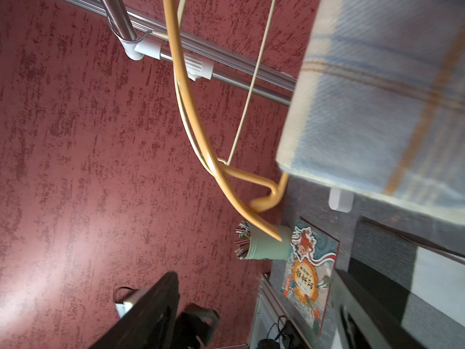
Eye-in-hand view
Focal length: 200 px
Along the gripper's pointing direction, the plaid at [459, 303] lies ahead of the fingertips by 10.5 cm.
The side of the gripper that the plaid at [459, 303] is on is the right.
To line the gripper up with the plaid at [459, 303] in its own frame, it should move 28.6 cm right and 18.6 cm down.
